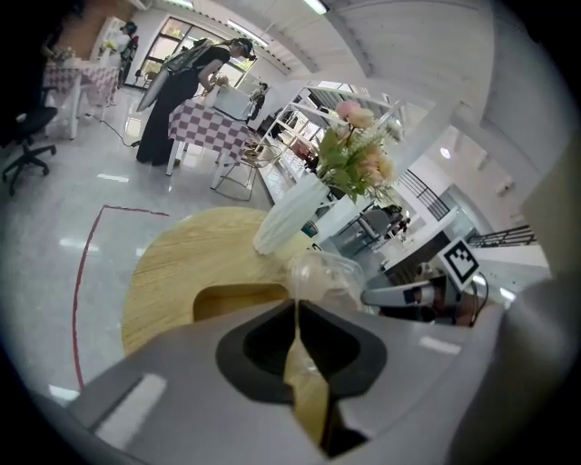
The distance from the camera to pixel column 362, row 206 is 156 centimeters.
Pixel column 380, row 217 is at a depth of 180 centimeters.
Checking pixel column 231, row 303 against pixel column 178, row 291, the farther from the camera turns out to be pixel column 231, row 303.
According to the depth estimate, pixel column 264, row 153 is 272 centimeters from the camera.
